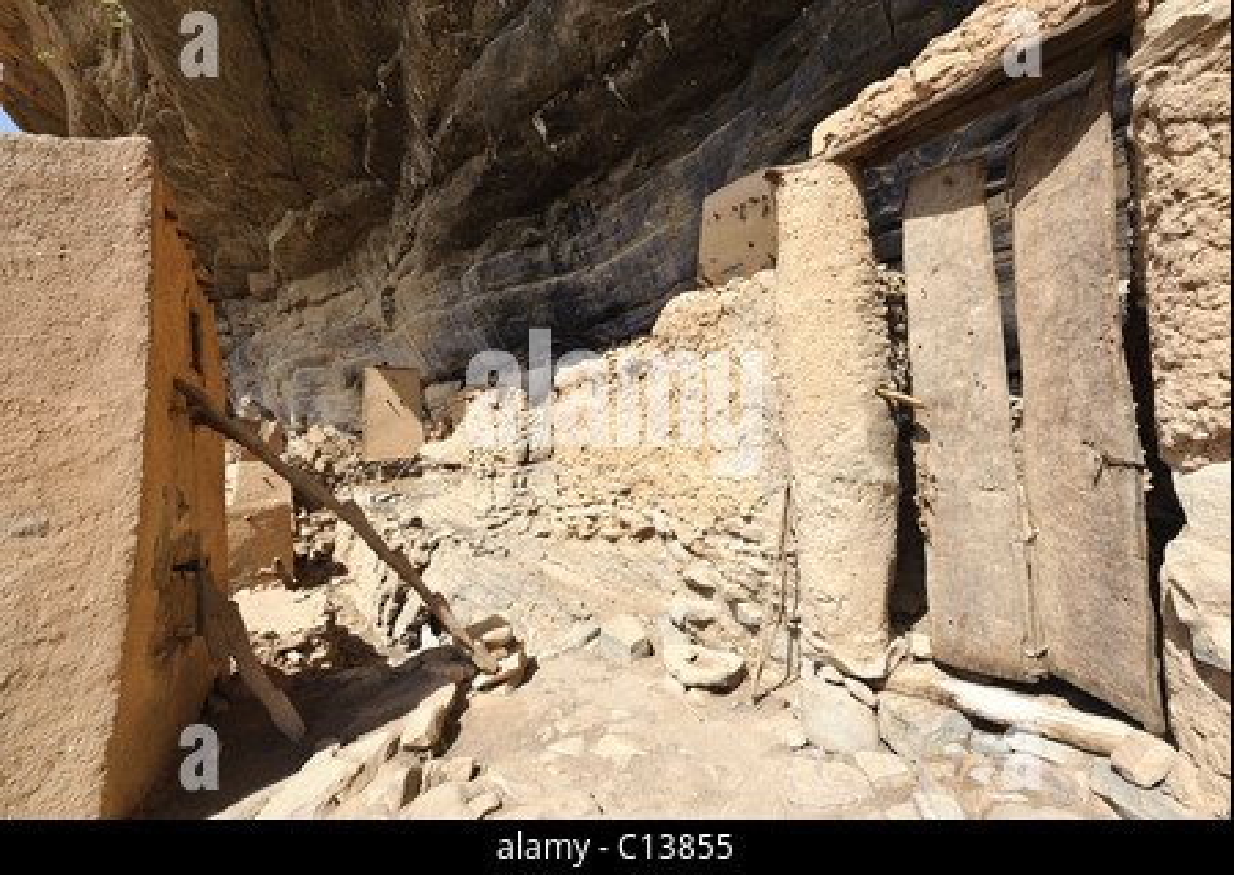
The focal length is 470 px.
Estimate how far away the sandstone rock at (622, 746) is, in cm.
282.2
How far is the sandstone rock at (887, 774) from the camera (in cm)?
238.1
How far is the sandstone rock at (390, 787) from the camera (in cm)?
245.1
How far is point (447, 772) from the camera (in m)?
2.68
